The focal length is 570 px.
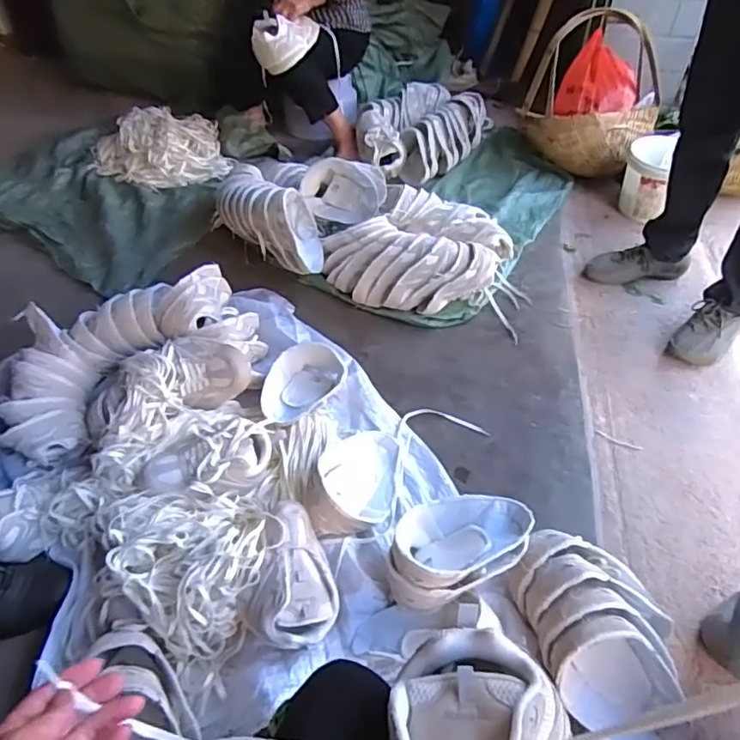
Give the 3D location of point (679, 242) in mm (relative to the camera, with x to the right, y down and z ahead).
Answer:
(750, -309, 1386)

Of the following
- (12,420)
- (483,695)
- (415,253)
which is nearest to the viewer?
(483,695)

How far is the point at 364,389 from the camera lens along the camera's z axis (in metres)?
1.223

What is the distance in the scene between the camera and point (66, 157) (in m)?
2.176

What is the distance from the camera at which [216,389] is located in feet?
3.649

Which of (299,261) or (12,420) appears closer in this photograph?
(12,420)

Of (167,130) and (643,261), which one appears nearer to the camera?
(643,261)

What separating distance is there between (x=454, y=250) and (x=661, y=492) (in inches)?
26.47

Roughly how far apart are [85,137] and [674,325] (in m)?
2.186

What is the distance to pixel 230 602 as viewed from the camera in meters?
0.856

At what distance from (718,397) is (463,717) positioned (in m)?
1.095

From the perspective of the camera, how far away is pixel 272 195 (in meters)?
1.431

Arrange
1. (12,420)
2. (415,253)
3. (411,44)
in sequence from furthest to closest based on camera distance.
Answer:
1. (411,44)
2. (415,253)
3. (12,420)

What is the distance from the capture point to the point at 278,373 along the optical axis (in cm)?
120.2

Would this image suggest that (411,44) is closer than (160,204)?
No

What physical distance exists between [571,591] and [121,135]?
6.732 ft

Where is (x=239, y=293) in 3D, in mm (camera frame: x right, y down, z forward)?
(-334, -197, 1470)

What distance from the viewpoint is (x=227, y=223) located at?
162.4cm

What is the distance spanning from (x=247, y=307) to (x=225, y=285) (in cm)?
7.5

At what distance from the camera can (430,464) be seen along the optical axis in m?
1.110

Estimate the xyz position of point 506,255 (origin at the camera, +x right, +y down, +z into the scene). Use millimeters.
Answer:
(350, -295, 1471)

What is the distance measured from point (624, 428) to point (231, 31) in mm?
2017

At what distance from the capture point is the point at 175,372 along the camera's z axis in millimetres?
1095
